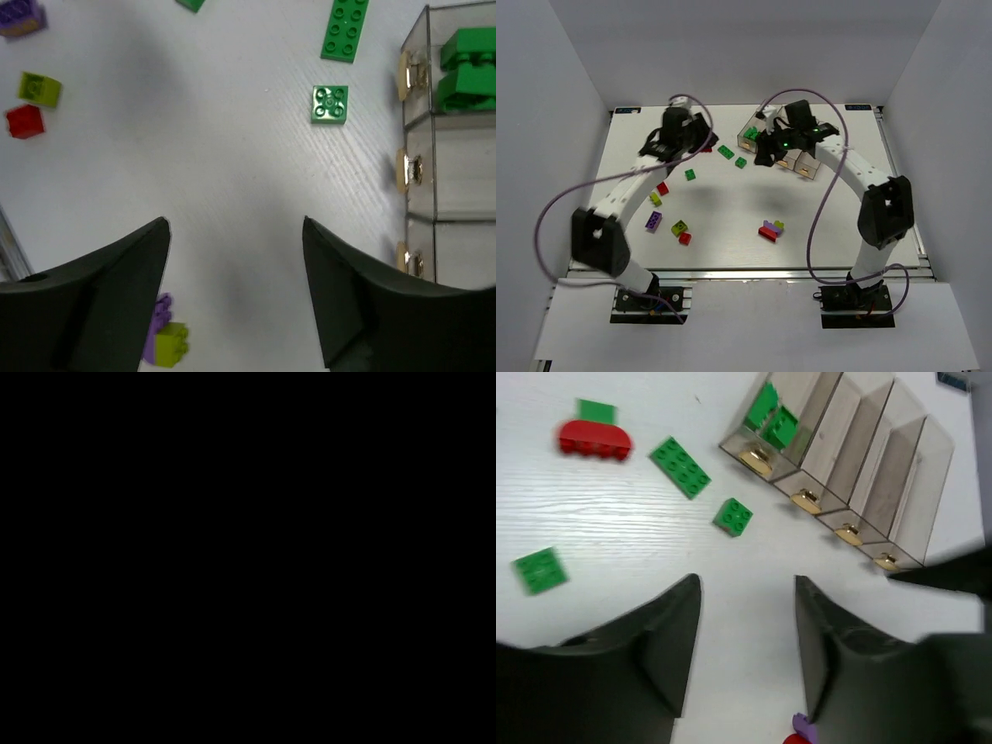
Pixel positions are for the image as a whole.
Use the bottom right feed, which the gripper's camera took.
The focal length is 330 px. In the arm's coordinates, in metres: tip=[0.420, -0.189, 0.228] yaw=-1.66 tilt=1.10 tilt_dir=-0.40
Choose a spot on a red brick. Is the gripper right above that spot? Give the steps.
Red brick: at (595, 436)
Going straight down, the gripper lands at: (644, 584)
Offset right in the image: about -0.055 m
Offset up in the image: about 0.132 m
Image right, in the arm's axes = (cos(yaw), sin(yaw)) = (cos(-1.66), sin(-1.66)) = (-0.089, -0.996)
Image up, in the arm's axes = (-sin(yaw), cos(yaw)) = (0.996, -0.089)
Move = offset right * image right + offset up * image up = -0.055 * (-0.089, -0.996) + 0.132 * (0.996, -0.089) = (0.136, 0.043) m
Goal = tip + move = (0.420, -0.189) + (0.136, 0.043) = (0.556, -0.146) m
Distance to move = sqrt(0.136^2 + 0.043^2) = 0.143 m
Lined up (within 0.02 m)? 0.143 >= 0.02, so no
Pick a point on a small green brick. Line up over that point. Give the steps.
Small green brick: at (733, 517)
Going straight down, the gripper lands at: (644, 584)
Offset right in the image: about 0.089 m
Offset up in the image: about 0.076 m
Image right, in the arm's axes = (cos(yaw), sin(yaw)) = (cos(-1.66), sin(-1.66)) = (-0.089, -0.996)
Image up, in the arm's axes = (-sin(yaw), cos(yaw)) = (0.996, -0.089)
Move = offset right * image right + offset up * image up = 0.089 * (-0.089, -0.996) + 0.076 * (0.996, -0.089) = (0.068, -0.095) m
Goal = tip + move = (0.420, -0.189) + (0.068, -0.095) = (0.488, -0.284) m
Distance to move = sqrt(0.068^2 + (-0.095)^2) = 0.117 m
Lined up to begin with (within 0.02 m)? 0.117 >= 0.02, so no
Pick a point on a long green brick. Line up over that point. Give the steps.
Long green brick: at (680, 466)
Going straight down, the gripper lands at: (644, 584)
Offset right in the image: about 0.029 m
Offset up in the image: about 0.126 m
Image right, in the arm's axes = (cos(yaw), sin(yaw)) = (cos(-1.66), sin(-1.66)) = (-0.089, -0.996)
Image up, in the arm's axes = (-sin(yaw), cos(yaw)) = (0.996, -0.089)
Move = offset right * image right + offset up * image up = 0.029 * (-0.089, -0.996) + 0.126 * (0.996, -0.089) = (0.123, -0.040) m
Goal = tip + move = (0.420, -0.189) + (0.123, -0.040) = (0.543, -0.229) m
Distance to move = sqrt(0.123^2 + (-0.040)^2) = 0.129 m
Lined up to begin with (within 0.02 m)? 0.129 >= 0.02, so no
